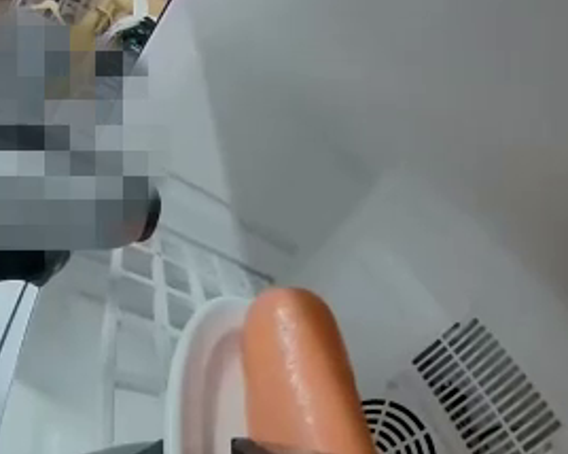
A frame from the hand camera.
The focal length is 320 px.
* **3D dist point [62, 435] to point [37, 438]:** 3 centimeters
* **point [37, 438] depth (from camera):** 22 centimeters
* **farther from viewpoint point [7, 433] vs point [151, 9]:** Point [151, 9]
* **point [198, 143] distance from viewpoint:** 23 centimeters
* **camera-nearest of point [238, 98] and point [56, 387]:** Point [238, 98]
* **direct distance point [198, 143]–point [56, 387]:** 29 centimeters
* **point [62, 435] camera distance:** 24 centimeters
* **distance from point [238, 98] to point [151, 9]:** 163 centimeters
